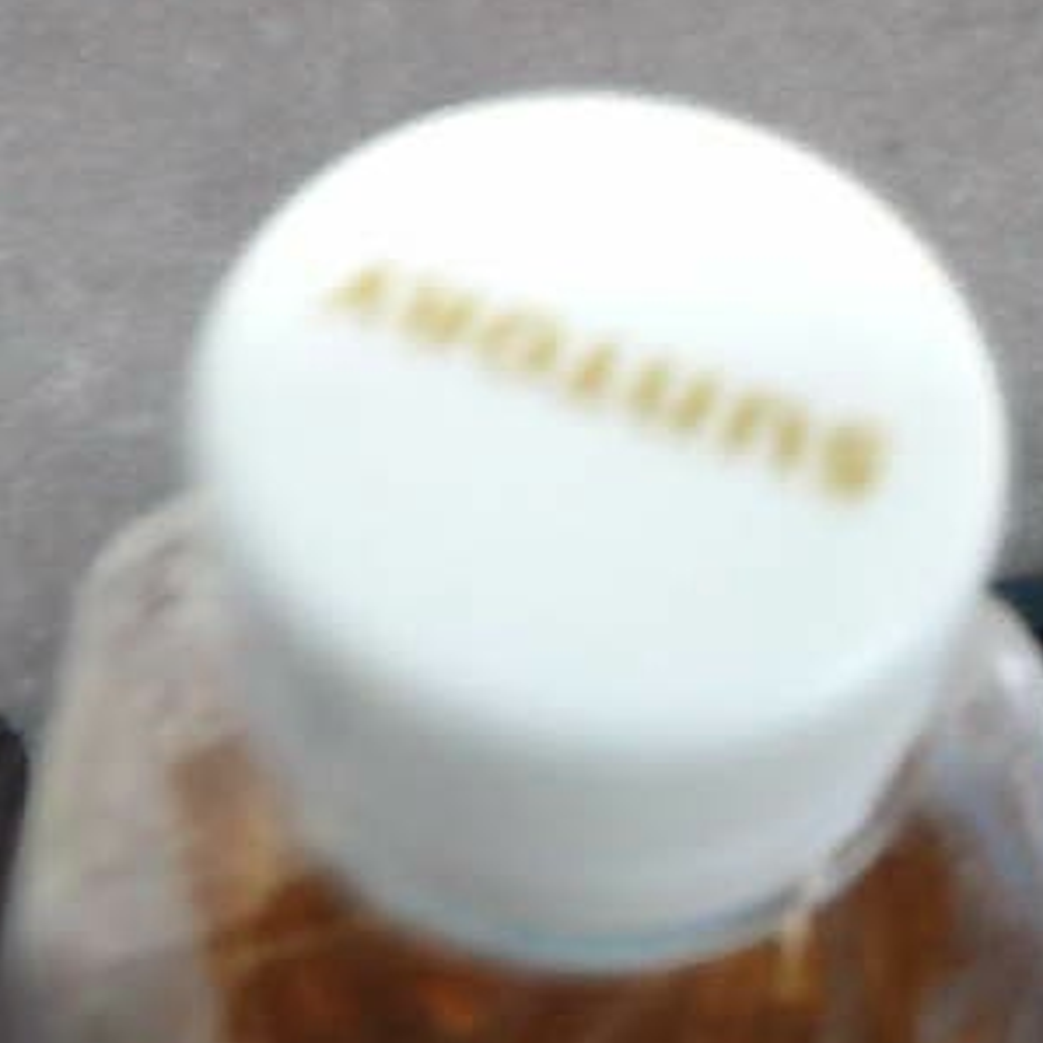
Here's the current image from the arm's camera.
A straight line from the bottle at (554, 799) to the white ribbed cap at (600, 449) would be 13 mm long.
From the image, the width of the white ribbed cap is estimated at 29 mm.
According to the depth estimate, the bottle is 58 mm from the camera.
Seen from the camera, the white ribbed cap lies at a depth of 60 mm.
